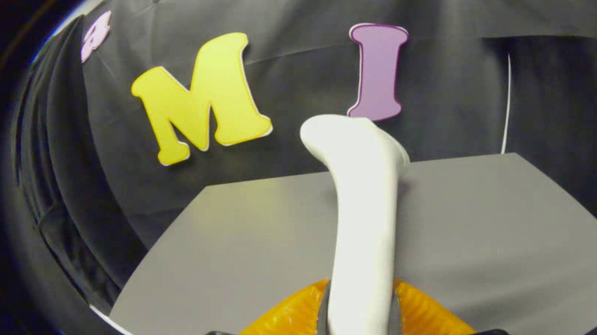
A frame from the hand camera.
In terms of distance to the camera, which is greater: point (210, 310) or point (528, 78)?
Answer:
Farther: point (528, 78)
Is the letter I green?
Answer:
No, the letter I is purple.
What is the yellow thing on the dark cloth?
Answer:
It is a letter M.
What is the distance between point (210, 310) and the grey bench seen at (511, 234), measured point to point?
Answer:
Somewhere around 27.1 cm.
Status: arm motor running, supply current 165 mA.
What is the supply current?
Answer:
The supply current is 165 mA.
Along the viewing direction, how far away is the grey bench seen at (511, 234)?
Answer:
Approximately 13.5 cm.
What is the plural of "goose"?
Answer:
Geese
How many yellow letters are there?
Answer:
There is one yellow letter.
